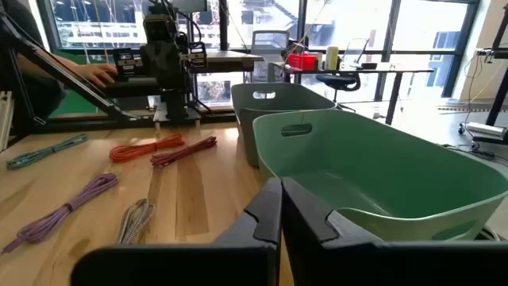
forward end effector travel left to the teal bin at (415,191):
20.0 cm
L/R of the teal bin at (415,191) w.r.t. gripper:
right
